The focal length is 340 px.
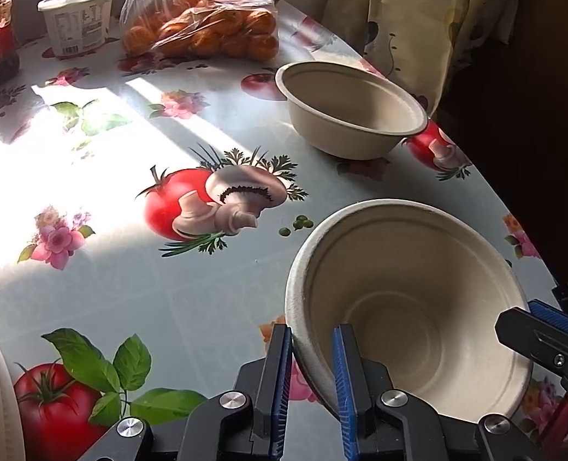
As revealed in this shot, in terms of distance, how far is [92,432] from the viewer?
0.123 metres

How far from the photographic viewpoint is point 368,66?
0.369 m

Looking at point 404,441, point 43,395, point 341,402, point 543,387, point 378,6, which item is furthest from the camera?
point 378,6

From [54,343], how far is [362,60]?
421 millimetres

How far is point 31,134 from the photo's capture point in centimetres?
24.4

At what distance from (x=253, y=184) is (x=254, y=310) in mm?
99

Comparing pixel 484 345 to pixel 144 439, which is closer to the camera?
pixel 144 439

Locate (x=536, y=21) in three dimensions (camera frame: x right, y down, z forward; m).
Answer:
(0.653, -0.582, 0.573)

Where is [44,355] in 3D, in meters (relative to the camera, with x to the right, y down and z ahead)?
(-0.133, 0.065, 0.140)

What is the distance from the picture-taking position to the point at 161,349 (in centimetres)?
15.9

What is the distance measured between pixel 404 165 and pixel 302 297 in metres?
0.209

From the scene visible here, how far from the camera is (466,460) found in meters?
0.058

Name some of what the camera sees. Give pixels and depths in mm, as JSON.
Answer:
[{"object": "beige paper bowl", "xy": [410, 298], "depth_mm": 189}, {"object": "white tub", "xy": [80, 17], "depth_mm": 312}, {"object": "flowered table", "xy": [120, 298], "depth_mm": 172}]

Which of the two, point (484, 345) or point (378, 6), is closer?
point (484, 345)

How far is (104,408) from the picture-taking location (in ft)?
0.436

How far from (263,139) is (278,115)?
0.144 feet

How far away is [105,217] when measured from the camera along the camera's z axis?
7.99 inches

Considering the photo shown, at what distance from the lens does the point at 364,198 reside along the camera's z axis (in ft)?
0.834
